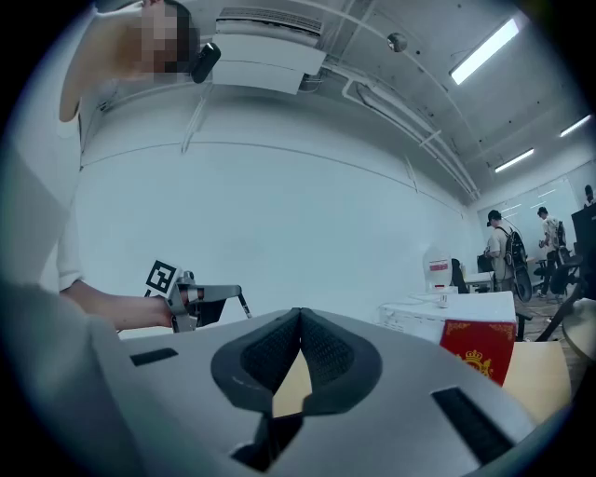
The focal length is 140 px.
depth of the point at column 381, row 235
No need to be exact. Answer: That's 113cm.
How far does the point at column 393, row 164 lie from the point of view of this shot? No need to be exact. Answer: 153cm, roughly.
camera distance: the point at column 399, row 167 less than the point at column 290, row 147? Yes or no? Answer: No
